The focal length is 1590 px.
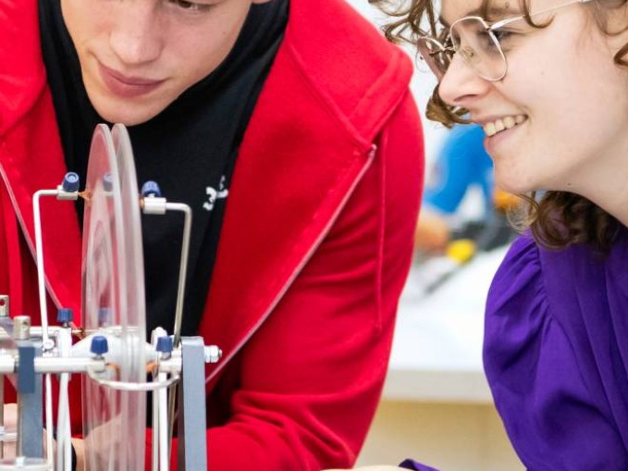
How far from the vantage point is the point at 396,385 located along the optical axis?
2.31 m

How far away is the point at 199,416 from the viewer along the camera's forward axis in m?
0.92

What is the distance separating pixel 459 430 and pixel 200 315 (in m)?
1.07

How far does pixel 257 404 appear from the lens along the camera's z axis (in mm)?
1425

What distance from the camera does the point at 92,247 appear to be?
3.37 ft

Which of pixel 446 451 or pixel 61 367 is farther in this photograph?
pixel 446 451

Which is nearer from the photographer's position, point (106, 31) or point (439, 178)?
point (106, 31)

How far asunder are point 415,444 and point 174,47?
1.30 meters

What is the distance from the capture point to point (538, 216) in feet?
4.30

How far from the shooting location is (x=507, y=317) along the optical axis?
1362 millimetres

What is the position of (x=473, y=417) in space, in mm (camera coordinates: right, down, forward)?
(243, 278, 2420)

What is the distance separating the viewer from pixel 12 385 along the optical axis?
1.10 m

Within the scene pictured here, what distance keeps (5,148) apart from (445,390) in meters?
1.11

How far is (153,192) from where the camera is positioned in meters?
0.96

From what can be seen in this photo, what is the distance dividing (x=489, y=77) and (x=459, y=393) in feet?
4.01

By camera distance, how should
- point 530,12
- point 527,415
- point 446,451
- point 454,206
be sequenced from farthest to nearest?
point 454,206 → point 446,451 → point 527,415 → point 530,12

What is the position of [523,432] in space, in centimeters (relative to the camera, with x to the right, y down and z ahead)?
(18, 17, 135)

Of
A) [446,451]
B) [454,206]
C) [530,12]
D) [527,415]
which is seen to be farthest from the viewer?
[454,206]

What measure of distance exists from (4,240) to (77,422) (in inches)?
10.3

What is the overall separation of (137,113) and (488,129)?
31cm

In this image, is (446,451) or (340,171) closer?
(340,171)

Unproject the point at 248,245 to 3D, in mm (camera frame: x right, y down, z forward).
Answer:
(-58, 9, 1428)

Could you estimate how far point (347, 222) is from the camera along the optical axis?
4.70ft
